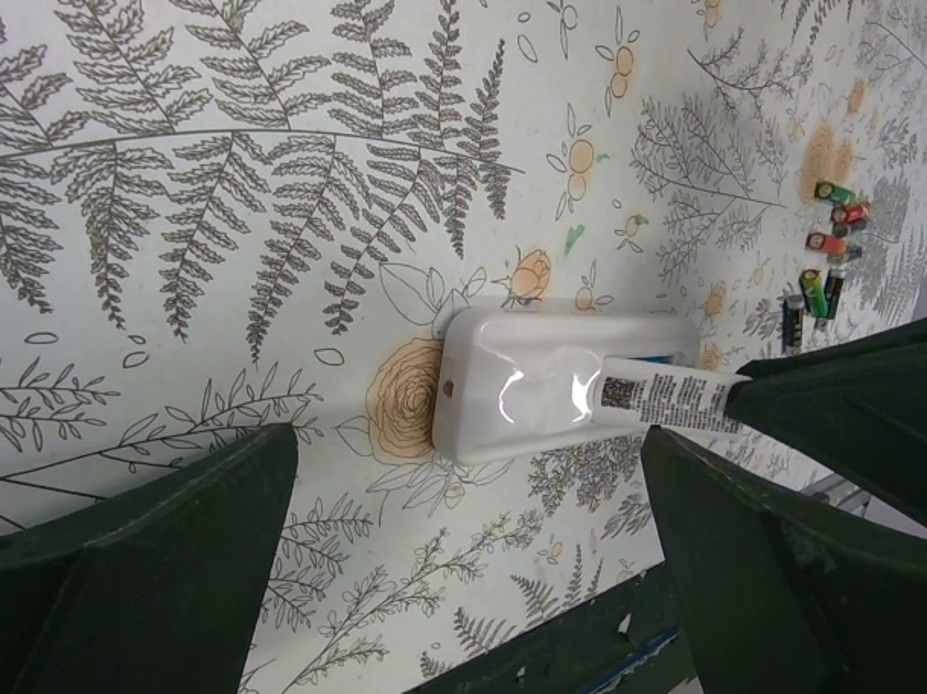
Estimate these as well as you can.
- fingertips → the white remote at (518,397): 34 mm
